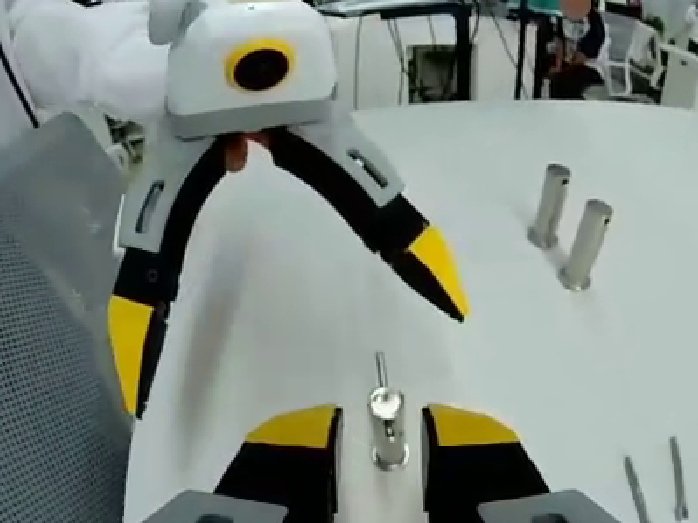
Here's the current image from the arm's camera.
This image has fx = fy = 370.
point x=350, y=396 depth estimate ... 8 in
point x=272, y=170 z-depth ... 16 in
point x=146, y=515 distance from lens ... 6 in
